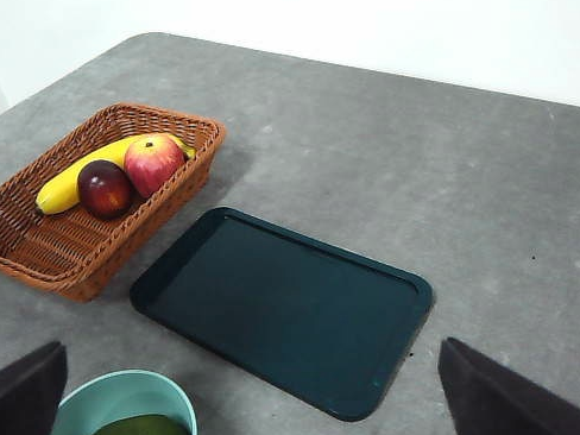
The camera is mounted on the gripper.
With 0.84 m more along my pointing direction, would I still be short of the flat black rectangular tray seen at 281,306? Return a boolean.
False

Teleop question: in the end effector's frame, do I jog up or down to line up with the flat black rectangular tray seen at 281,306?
Down.

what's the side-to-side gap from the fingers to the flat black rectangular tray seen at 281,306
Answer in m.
Right: 0.026 m.

